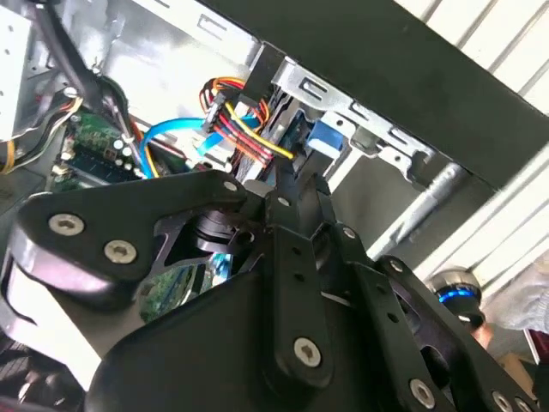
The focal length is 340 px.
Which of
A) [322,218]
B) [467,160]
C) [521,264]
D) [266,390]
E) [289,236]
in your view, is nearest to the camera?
[266,390]

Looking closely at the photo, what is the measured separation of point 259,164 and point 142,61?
7.51 inches

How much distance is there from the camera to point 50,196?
0.072 meters

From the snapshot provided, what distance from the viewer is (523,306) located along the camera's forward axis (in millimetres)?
694

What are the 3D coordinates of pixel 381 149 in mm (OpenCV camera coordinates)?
(54, -27, 169)

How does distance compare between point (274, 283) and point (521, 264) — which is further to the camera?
point (521, 264)

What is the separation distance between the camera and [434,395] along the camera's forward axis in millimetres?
67

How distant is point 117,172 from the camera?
32.2 centimetres

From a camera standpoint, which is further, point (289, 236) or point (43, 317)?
point (289, 236)

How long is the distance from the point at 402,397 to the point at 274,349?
0.087 feet

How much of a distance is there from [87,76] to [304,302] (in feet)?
0.608

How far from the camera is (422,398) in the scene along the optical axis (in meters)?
0.065

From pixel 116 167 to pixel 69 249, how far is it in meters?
0.285

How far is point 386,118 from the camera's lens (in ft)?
0.476

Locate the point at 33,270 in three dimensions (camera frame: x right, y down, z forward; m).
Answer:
(-0.045, 0.013, 0.064)

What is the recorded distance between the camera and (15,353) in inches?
13.21

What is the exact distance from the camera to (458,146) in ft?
0.491

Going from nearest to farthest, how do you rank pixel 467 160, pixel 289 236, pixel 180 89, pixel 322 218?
1. pixel 289 236
2. pixel 322 218
3. pixel 467 160
4. pixel 180 89

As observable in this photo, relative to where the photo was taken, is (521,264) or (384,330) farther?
(521,264)

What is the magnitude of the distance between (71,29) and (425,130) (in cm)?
23.6

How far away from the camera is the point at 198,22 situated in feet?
0.424

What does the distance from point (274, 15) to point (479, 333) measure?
0.438 metres

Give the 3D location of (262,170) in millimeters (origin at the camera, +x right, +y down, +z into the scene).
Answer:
(-6, -18, 182)
